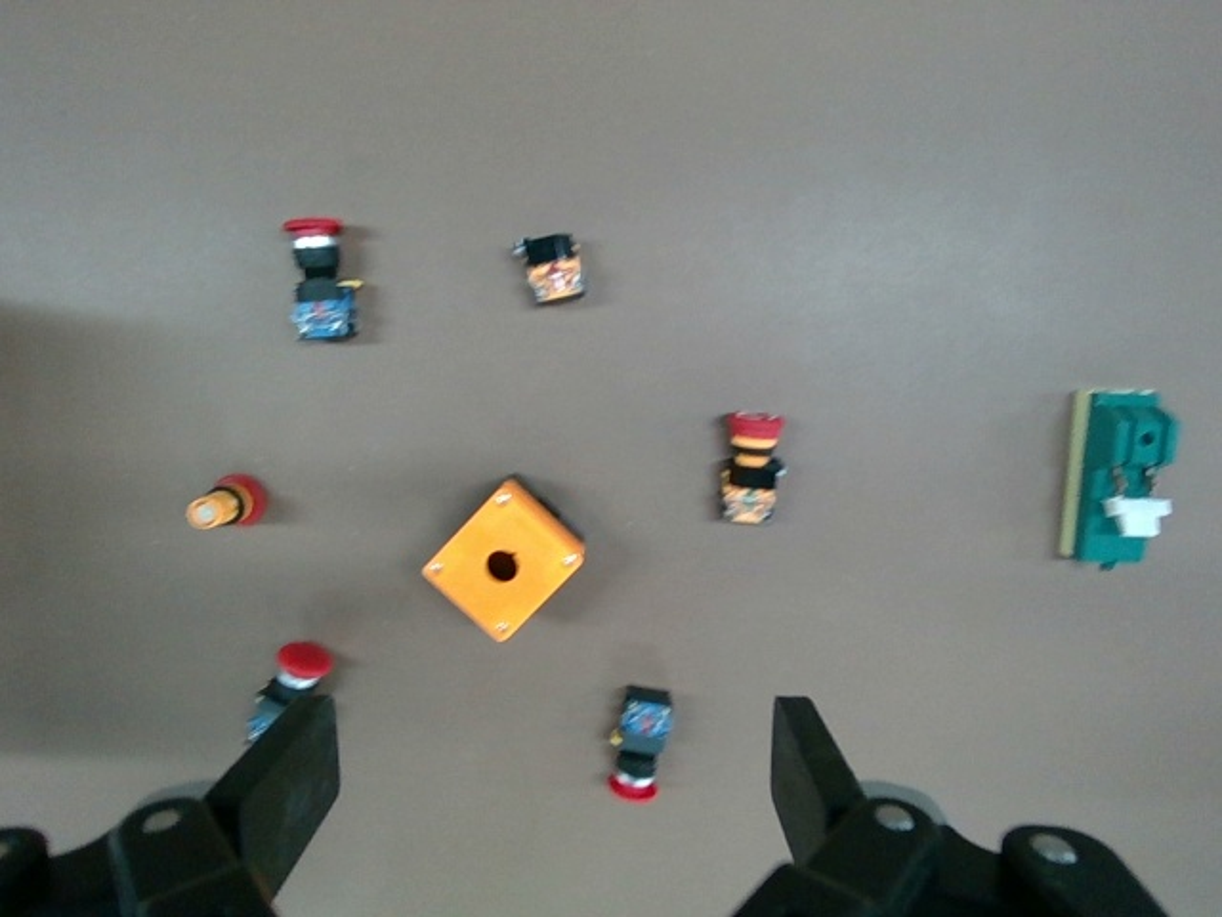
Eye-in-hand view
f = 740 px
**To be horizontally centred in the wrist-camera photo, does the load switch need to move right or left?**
left

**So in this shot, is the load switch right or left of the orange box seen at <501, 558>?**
right

